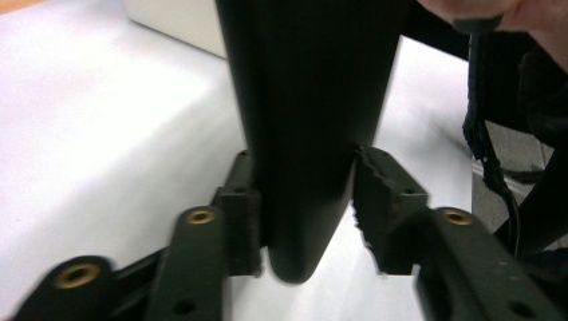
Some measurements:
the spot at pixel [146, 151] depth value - 8.9 inches
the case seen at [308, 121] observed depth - 3.0 inches
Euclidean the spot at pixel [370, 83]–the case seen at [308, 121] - 1.2 inches
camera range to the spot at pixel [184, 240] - 2.5 inches
